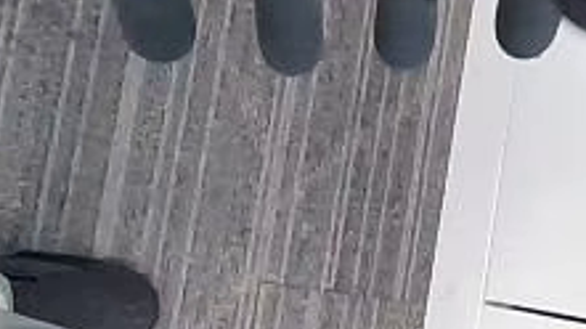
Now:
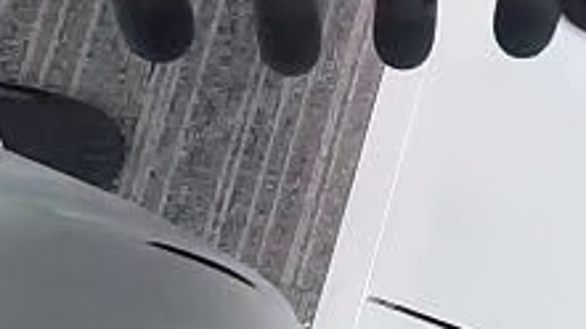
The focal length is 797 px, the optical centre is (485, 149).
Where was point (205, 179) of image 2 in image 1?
[321, 213]
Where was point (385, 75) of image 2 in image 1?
[459, 101]
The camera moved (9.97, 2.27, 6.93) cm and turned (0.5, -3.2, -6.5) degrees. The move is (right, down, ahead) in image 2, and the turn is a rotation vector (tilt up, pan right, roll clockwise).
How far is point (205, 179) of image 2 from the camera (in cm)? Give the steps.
In image 1: (321, 213)
Lens distortion: small
With the camera's turn undone = (321, 213) rotated by (-0.5, 3.2, 6.5) degrees = (360, 203)
Parallax in x = 360 - 205 = 155 px
Pixels from centre = 360 - 485 = -125 px
Depth = (focal length * move right - pixels from centre * move ahead) / parallax = (797 * 9.97 - (-125) * 6.93) / 155 = (7946.09 - (-866.25)) / 155 = 8812.34 / 155 = 56.9 cm
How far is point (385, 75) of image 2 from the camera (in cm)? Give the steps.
In image 1: (459, 101)
Lens distortion: small
With the camera's turn undone = (459, 101) rotated by (-0.5, 3.2, 6.5) degrees = (509, 108)
Parallax in x = 509 - 385 = 124 px
Pixels from centre = 509 - 485 = 24 px
Depth = (focal length * move right - pixels from centre * move ahead) / parallax = (797 * 9.97 - 24 * 6.93) / 124 = (7946.09 - 166.32) / 124 = 7779.77 / 124 = 62.7 cm
